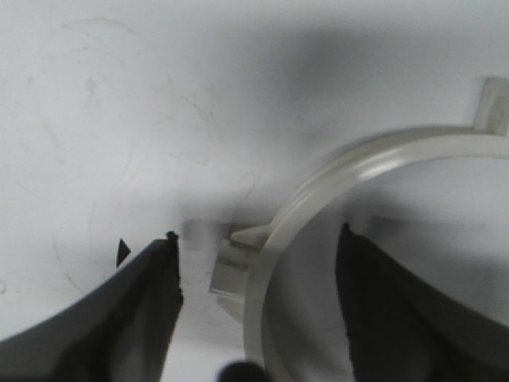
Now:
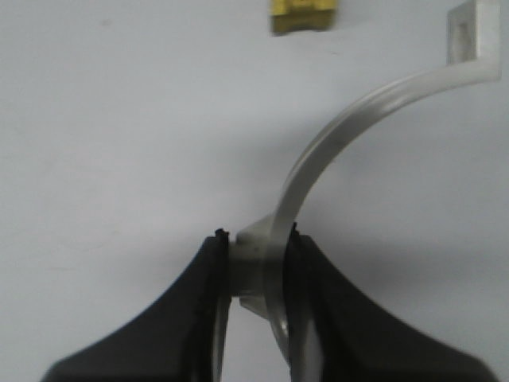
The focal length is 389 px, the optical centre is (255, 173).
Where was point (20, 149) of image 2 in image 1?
[207, 143]
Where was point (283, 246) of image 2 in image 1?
moved
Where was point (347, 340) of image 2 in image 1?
on the gripper
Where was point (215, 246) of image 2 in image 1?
on the gripper
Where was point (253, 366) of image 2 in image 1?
out of view
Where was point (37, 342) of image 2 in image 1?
out of view
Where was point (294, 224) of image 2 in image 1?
moved
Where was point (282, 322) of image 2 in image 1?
moved
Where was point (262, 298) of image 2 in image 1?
moved
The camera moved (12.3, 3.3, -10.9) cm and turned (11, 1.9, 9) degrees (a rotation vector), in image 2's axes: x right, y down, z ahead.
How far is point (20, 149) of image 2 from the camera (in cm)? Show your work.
Same point in image 1: (207, 143)
Lens distortion: small
Without the rotation = (207, 143) rotated by (-11, -1.9, -9) degrees = (195, 227)
Shift in x = 195 - 20 = 175 px
Pixels from centre = 195 - 255 = -60 px
Depth = (focal length * move right - pixels from centre * move ahead) / shift = (389 * 12.3 - (-60) * (-10.9)) / 175 = (4784.7 - 654) / 175 = 4130.7 / 175 = 23.6 cm
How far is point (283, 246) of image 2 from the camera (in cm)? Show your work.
Same point in image 1: it moved, so can't triangulate
Depth: about 12.4 cm
